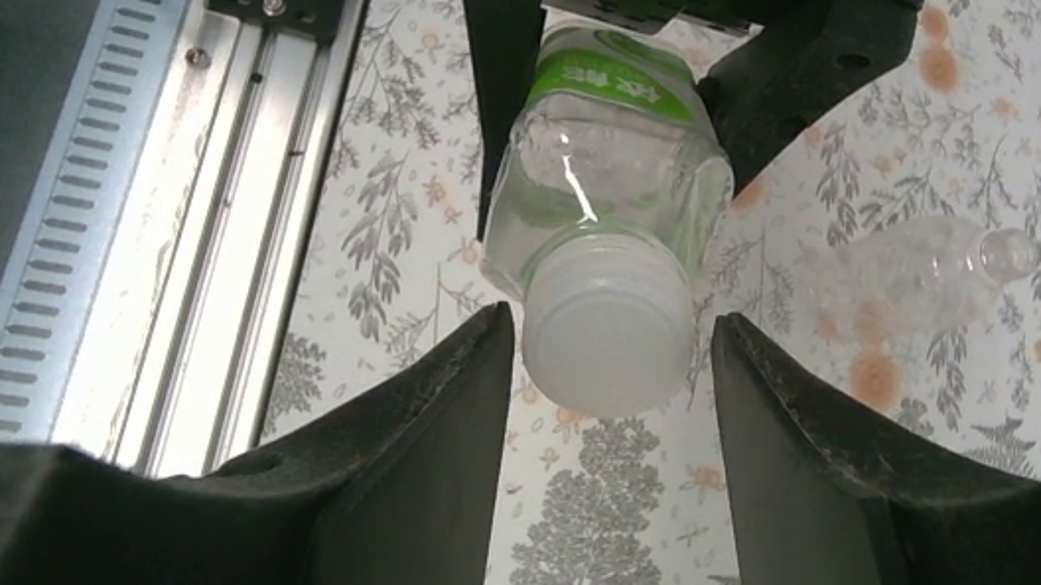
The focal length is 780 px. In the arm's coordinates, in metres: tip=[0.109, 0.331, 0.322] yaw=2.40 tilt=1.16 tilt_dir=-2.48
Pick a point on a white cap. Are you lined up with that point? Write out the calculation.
White cap: pixel (606, 329)
Where the gripper would land, going straight down: (609, 327)
Error right in the image ≈ -0.004 m
Error up in the image ≈ -0.002 m
Image right, in the arm's axes = (cos(yaw), sin(yaw)) = (cos(2.40), sin(2.40)) = (-0.737, 0.675)
Image up, in the arm's axes = (-sin(yaw), cos(yaw)) = (-0.675, -0.737)
Move = error right × image right + error up × image up = -0.004 × (-0.737, 0.675) + (-0.002) × (-0.675, -0.737) = (0.004, -0.001) m
New position = tip + move = (0.109, 0.331) + (0.004, -0.001) = (0.113, 0.330) m
Length of the move = √(0.004² + (-0.001)²) = 0.004 m
Lined up (within 0.02 m)? 0.004 < 0.02, so yes
